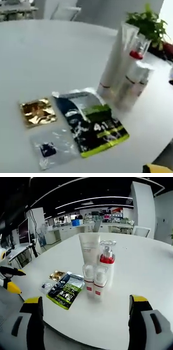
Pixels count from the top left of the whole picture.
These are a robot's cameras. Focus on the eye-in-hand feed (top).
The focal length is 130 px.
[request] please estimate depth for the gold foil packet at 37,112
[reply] It's about 242 millimetres away.
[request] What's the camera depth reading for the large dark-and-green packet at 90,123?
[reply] 253 millimetres.
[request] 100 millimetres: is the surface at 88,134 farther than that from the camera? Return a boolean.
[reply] True
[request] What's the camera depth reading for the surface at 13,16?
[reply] Roughly 3080 millimetres.
